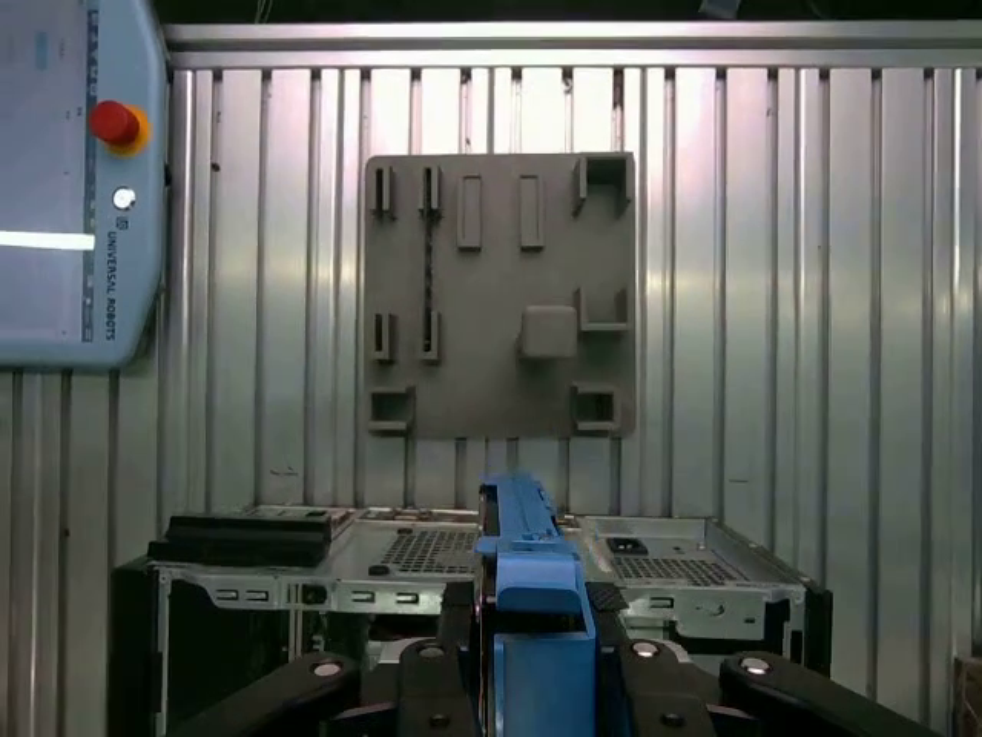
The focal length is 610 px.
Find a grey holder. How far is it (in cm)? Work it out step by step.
Location: (499, 321)
Endpoints: (498, 155), (498, 436)
Apparent size = 436 − 155 = 281 px
Physical size ≈ 21.6 cm
Depth = focal length × physical size / apparent size = 610 × 21.6 / 281 = 46.9 cm
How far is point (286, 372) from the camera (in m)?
0.478
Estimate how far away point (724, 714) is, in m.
0.104
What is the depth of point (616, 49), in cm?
47.5
